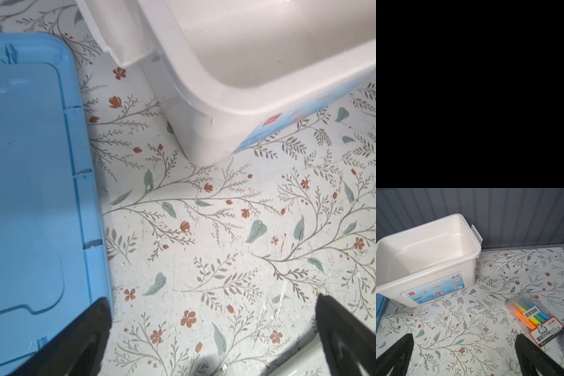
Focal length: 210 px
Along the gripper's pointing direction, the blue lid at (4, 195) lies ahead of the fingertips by 5.2 inches.
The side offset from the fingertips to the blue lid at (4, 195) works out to 8.4 inches left.
